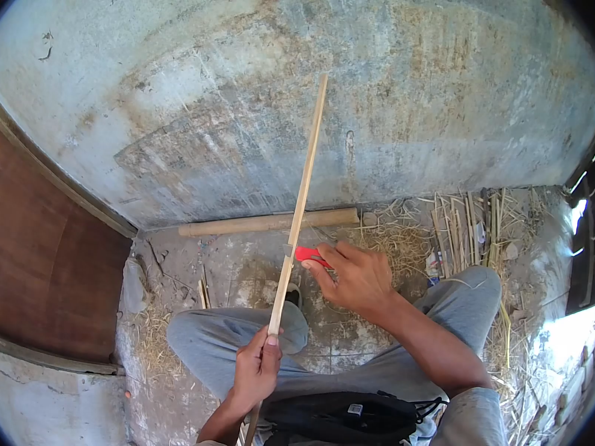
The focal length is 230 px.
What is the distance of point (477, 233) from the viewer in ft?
2.389

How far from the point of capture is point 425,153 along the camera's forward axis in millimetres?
672

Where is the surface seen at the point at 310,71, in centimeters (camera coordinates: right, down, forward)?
(3.5, -36.0, 45.8)

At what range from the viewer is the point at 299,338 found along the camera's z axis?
27.31 inches

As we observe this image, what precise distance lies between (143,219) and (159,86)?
0.833 m

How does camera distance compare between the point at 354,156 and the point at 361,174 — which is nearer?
the point at 354,156

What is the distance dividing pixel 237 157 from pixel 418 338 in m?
0.697

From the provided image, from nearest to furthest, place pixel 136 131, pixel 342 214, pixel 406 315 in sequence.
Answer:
pixel 406 315 < pixel 136 131 < pixel 342 214

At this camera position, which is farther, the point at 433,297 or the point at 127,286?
the point at 127,286

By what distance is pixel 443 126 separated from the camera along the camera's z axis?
0.560 m

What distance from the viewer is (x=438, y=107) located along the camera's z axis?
50.8 cm

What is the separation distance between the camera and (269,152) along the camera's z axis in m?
0.703

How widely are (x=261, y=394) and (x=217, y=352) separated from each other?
0.507 ft

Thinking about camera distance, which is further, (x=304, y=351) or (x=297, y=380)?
(x=304, y=351)

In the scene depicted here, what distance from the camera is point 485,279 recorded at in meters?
0.281

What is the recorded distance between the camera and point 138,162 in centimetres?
68.3

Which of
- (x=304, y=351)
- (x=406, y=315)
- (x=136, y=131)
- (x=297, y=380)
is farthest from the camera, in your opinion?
(x=304, y=351)

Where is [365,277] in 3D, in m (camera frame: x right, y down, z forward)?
(0.088, 0.071, 0.285)

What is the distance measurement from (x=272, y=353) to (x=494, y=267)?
0.868m

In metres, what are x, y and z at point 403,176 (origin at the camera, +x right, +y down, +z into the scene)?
(0.403, -0.173, 0.792)

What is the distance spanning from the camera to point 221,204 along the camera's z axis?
0.949 metres

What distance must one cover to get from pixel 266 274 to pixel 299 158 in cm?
46.8

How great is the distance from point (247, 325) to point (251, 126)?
532mm
